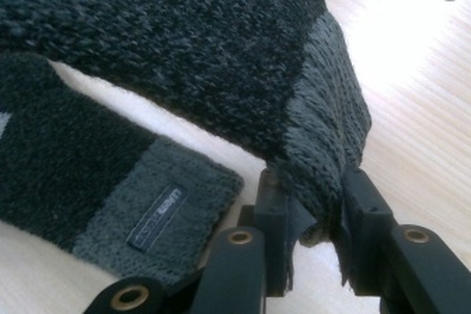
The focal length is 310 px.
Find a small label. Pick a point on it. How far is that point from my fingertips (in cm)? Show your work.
Where the fingertips would meet: pixel (306, 185), depth ≈ 11.2 cm
Small label: pixel (147, 230), depth ≈ 16.4 cm
Ahead = object depth - fingertip depth = 16.4 - 11.2 = 5.2 cm
Right of the fingertips ≈ -8.2 cm
Down from the fingertips ≈ 2.7 cm
Straight-line distance = √(ahead² + right² + down²) = √(5.2² + (-8.2)² + 2.7²) = 10.1 cm
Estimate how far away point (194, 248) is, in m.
0.16
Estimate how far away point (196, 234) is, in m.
0.17
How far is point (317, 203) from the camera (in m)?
0.09
